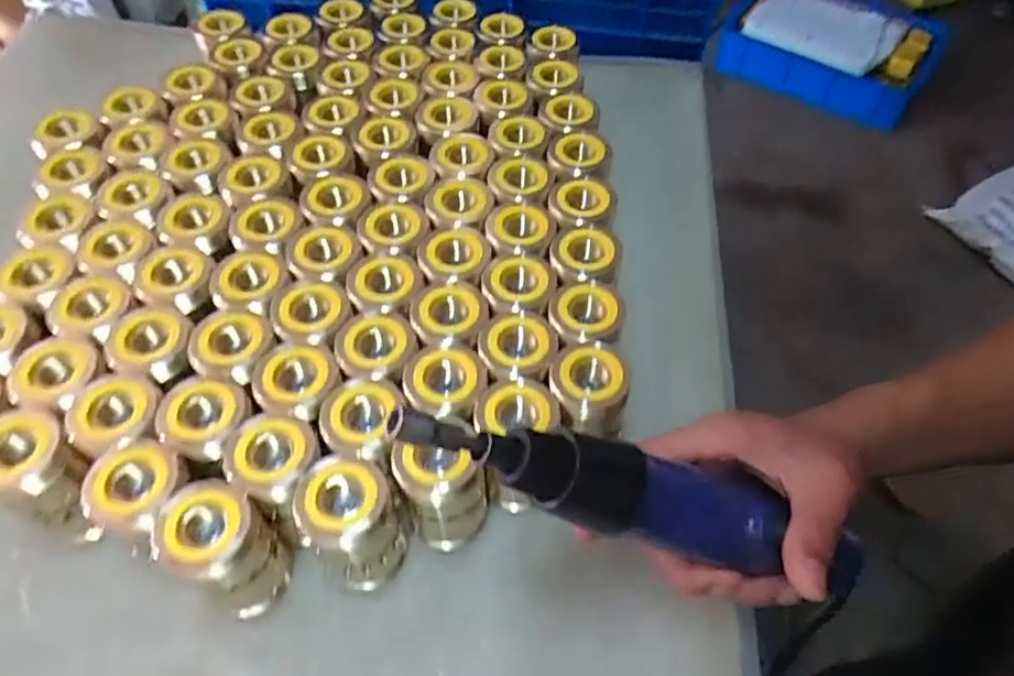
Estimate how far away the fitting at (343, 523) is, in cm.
33.7
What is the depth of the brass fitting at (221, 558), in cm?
33.0
